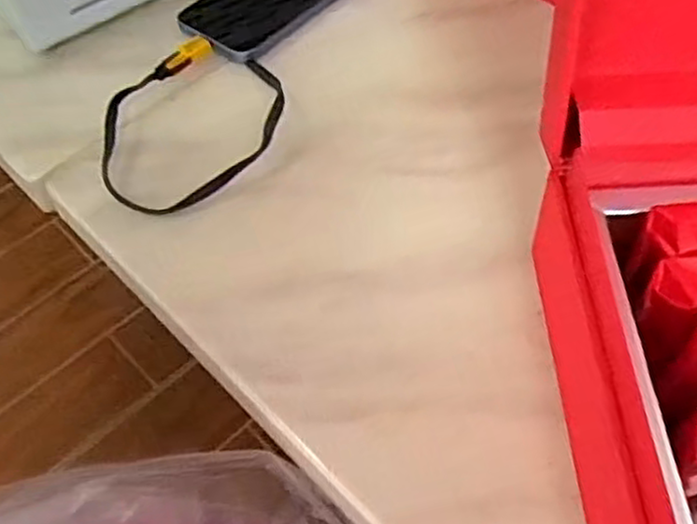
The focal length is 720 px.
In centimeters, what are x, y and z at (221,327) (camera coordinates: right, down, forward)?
(-6.3, 3.3, 35.8)

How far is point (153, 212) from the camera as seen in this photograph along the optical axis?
410 millimetres

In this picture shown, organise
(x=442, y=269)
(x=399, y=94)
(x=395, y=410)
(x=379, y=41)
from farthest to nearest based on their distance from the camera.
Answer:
(x=379, y=41) → (x=399, y=94) → (x=442, y=269) → (x=395, y=410)

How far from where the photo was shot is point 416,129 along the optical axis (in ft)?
1.43

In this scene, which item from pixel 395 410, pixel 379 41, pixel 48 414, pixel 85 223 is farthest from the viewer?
pixel 48 414

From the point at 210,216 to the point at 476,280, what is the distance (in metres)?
0.15

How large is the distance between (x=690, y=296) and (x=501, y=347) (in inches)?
3.53

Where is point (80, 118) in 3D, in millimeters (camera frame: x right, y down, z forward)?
(-176, -94, 475)

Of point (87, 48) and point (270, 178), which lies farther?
point (87, 48)

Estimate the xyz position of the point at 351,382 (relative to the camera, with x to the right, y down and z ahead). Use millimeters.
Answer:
(2, 56, 339)

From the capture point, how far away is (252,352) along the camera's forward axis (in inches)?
13.71

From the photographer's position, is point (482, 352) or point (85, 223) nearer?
point (482, 352)

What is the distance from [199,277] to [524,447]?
181 mm

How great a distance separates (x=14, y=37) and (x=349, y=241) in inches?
11.84

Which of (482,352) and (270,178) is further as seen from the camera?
(270,178)

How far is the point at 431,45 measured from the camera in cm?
47.5

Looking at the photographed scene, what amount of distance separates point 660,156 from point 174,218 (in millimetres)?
252

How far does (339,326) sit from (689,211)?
168 mm

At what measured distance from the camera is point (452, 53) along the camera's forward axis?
1.512 ft

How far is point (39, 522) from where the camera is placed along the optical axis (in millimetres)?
316

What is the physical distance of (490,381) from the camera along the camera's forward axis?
13.17 inches

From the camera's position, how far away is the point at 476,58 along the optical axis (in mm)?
452

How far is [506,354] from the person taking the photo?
34.1 cm
